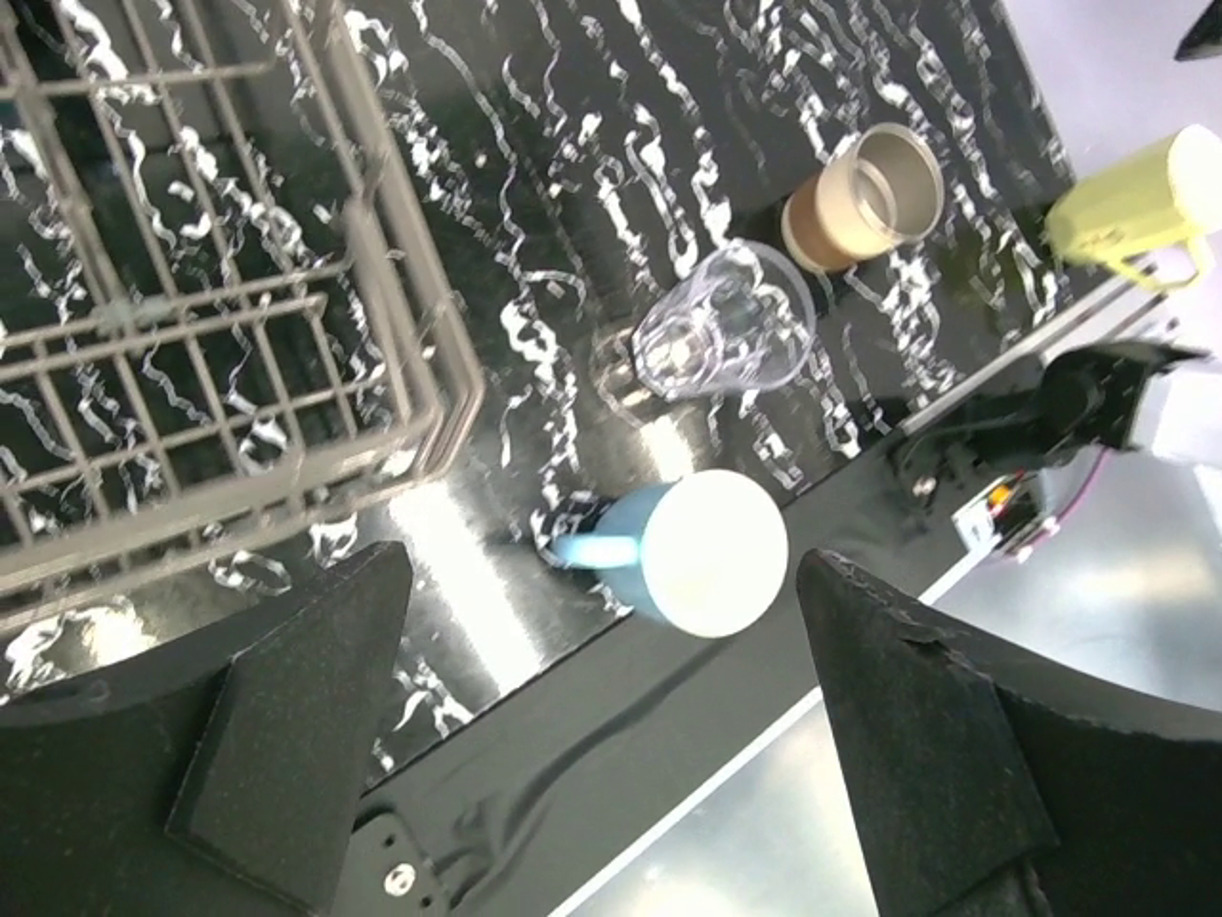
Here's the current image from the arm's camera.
Please work out how wide the metal cup is. I need it in meters. Answer in a sentence. The width of the metal cup is 0.070 metres.
Which lies at a shorter distance from the camera: the blue mug seen at (x=694, y=549) or the metal cup? Answer in a sentence. Between the blue mug seen at (x=694, y=549) and the metal cup, the one closer to the camera is the blue mug.
How far from the camera would you say the yellow mug seen at (x=1156, y=199) is? I need it in meters. Answer in a sentence. The z-distance from the camera to the yellow mug seen at (x=1156, y=199) is 0.572 metres.
